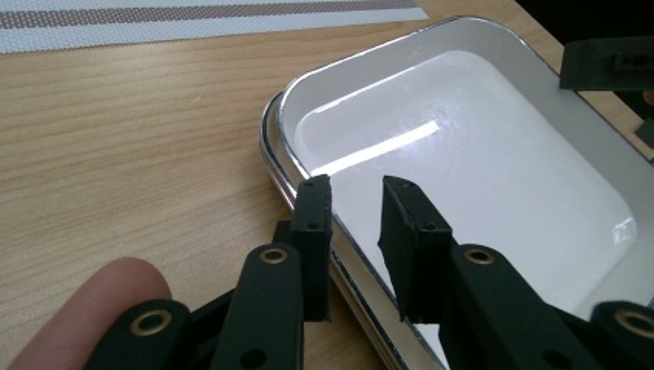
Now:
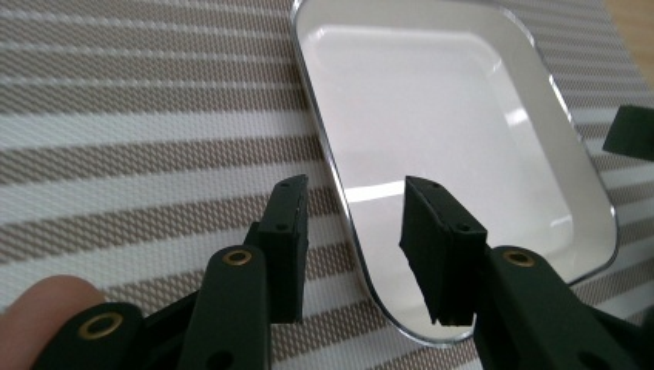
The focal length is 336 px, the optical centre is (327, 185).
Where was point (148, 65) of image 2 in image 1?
out of view
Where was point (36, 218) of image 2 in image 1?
out of view
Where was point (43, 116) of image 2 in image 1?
out of view
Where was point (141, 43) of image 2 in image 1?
out of view
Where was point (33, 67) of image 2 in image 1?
out of view
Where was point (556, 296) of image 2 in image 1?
on the gripper
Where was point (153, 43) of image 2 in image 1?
out of view
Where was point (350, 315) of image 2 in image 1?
out of view
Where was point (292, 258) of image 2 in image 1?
on the gripper
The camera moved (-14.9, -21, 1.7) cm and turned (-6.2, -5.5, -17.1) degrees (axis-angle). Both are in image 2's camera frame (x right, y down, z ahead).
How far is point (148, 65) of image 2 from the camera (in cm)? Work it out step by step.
In image 1: out of view, so can't triangulate
Depth by eye ≈ 12.2 cm
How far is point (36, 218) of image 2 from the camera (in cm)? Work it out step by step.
In image 1: out of view, so can't triangulate
Depth by eye ≈ 9.6 cm
